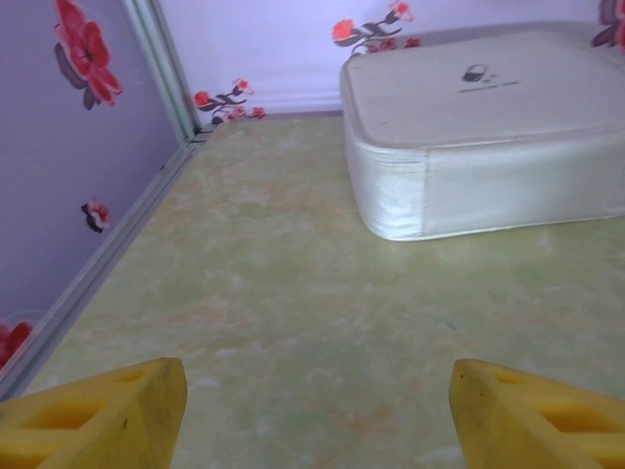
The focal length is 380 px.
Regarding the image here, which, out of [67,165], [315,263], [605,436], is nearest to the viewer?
[605,436]

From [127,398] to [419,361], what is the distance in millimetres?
224

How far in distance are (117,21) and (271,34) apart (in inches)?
7.85

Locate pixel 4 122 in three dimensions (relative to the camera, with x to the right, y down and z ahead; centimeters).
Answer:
(-28.9, -10.5, 35.6)

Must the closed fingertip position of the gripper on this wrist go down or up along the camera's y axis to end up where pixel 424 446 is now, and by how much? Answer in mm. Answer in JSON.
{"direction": "down", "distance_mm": 93}

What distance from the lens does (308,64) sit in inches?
21.35

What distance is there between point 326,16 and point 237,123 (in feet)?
0.639

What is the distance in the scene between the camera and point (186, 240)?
38.8cm

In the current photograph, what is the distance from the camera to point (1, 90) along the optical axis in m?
0.354

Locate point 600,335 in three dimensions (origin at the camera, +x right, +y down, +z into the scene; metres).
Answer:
(0.193, 0.068, 0.255)

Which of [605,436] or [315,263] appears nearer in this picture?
[605,436]

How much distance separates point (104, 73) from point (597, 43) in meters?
0.605

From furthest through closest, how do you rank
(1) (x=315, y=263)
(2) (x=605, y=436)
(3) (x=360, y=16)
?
(3) (x=360, y=16)
(1) (x=315, y=263)
(2) (x=605, y=436)

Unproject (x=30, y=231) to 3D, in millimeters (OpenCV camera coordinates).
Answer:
(-285, -3, 384)

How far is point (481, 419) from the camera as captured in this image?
7.9 centimetres

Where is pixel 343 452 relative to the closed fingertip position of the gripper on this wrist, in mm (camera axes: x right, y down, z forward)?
(17, 98, 128)

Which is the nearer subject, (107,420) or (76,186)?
(107,420)

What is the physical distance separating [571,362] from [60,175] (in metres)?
0.496

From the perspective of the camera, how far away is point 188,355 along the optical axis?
0.287 meters

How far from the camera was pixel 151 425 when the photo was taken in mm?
76

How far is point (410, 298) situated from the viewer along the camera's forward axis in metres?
0.298

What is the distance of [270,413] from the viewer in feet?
0.807

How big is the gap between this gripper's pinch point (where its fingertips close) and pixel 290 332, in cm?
20.0

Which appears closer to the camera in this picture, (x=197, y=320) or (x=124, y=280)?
(x=197, y=320)

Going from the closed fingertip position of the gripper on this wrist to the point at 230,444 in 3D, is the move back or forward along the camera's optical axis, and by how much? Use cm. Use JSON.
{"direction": "forward", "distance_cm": 14.0}

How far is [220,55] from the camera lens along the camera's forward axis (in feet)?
1.822

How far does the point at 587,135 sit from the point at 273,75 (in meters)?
0.414
